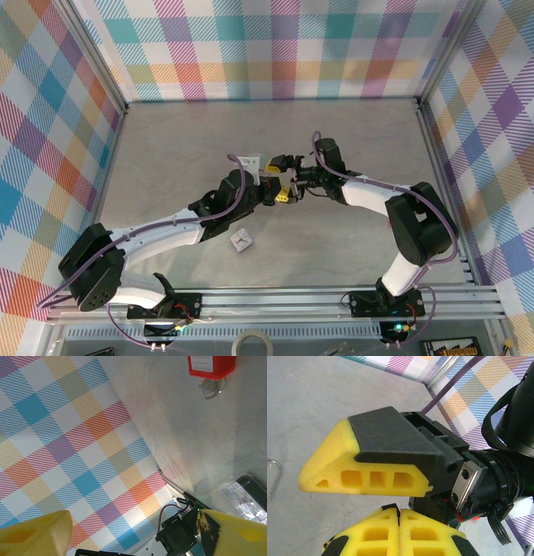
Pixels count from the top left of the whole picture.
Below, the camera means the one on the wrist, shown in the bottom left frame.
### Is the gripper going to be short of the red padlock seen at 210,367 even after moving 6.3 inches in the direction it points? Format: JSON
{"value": false}

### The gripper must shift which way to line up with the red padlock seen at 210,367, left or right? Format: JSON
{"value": "right"}

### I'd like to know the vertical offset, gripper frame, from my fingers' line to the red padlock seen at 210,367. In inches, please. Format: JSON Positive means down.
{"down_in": -3.2}

